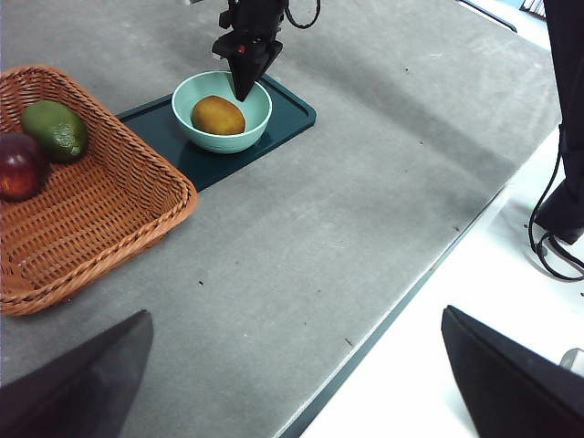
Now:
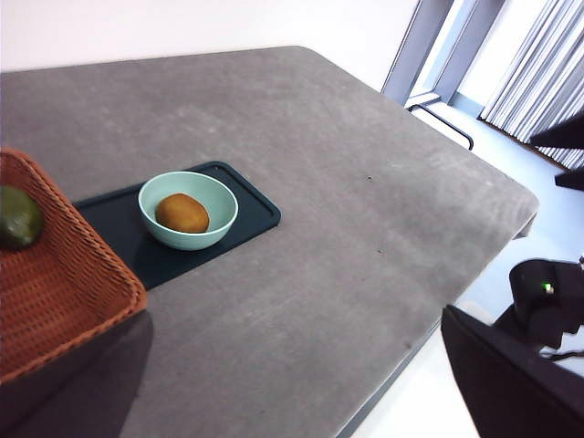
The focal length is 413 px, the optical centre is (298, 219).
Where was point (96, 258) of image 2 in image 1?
[142, 161]
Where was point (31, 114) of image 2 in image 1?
[55, 35]
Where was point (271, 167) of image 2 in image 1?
[301, 67]
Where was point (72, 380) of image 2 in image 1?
on the gripper
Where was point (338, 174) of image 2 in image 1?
[372, 69]
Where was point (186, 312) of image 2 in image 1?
[235, 210]
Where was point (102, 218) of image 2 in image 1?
[142, 129]
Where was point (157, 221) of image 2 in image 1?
[193, 126]
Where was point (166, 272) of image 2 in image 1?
[211, 175]
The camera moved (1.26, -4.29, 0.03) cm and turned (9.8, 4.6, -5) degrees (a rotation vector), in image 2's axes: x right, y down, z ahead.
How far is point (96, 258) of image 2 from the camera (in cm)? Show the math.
Match in image 1: (142, 161)
Lens distortion: small
Without the rotation = (142, 161) rotated by (-9.8, -4.6, 5) degrees = (108, 216)
Disparity in y = 216 − 258 = -42 px
Pixels from centre = 216 − 219 = -3 px
Depth = (focal length × move down − pixels from centre × move ahead) ÷ disparity = (413 × (-4.29) − (-3) × 0.03) ÷ (-42) = (-1771.77 − (-0.09)) ÷ (-42) = -1771.68 ÷ (-42) = 42.2 cm
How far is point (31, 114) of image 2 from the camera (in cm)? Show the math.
Match in image 1: (55, 35)
Lens distortion: small
Without the rotation = (55, 35) rotated by (-9.8, -4.6, 5) degrees = (40, 87)
Disparity in y = 87 − 114 = -27 px
Pixels from centre = 87 − 219 = -132 px
Depth = (focal length × move down − pixels from centre × move ahead) ÷ disparity = (413 × (-4.29) − (-132) × 0.03) ÷ (-27) = (-1771.77 − (-3.96)) ÷ (-27) = -1767.81 ÷ (-27) = 65.5 cm
